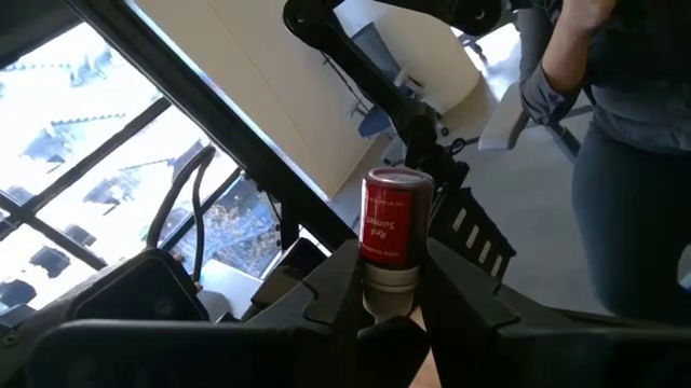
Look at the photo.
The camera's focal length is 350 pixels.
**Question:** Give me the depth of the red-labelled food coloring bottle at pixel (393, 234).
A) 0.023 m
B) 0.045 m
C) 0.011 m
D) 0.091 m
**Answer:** D)

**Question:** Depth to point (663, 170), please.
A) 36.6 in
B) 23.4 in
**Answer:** B)

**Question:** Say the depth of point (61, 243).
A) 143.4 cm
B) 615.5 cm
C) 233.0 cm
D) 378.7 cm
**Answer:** C)

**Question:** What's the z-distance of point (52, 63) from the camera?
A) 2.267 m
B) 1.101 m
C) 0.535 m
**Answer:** A)

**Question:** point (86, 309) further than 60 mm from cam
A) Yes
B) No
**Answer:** A)

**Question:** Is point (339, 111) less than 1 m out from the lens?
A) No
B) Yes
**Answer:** A)

